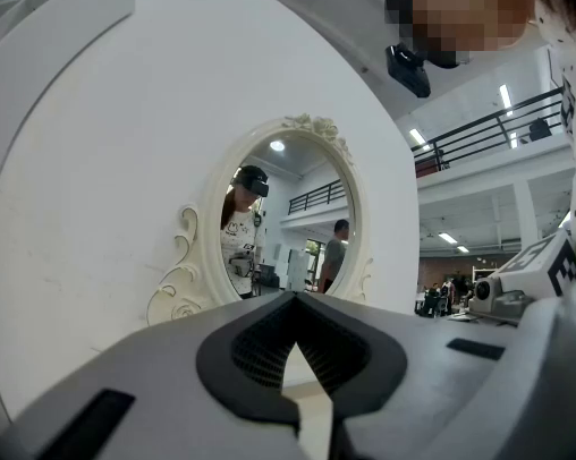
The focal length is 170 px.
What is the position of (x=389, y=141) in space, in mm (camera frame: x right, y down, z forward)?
(623, -536, 865)

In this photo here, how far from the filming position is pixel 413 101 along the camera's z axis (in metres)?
3.094

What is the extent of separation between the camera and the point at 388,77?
2.965m

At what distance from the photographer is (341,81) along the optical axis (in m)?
0.701

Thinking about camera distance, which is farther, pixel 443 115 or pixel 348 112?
pixel 443 115

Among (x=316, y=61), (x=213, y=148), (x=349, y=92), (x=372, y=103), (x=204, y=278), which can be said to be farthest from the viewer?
(x=372, y=103)

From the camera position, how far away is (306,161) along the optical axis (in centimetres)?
53.8

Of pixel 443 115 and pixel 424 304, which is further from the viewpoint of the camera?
pixel 424 304

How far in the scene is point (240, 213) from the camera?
1.393 feet

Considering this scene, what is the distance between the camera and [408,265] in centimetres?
82.5

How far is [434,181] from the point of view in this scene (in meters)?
2.275

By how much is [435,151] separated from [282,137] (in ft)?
11.954

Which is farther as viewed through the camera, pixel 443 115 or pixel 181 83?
pixel 443 115

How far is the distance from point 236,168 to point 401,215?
86.3 cm

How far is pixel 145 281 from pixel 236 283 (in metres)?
0.217

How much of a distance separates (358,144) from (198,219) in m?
0.706

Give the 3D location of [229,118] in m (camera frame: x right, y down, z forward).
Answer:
(-0.173, -0.319, 0.422)

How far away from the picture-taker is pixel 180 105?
0.364 m

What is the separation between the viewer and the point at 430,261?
5.772 m

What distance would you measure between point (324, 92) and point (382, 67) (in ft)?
15.159

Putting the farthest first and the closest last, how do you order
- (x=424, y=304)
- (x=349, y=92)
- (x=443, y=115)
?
(x=424, y=304)
(x=443, y=115)
(x=349, y=92)

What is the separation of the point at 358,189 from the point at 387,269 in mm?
381

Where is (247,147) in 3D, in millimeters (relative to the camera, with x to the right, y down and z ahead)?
(-106, -210, 405)
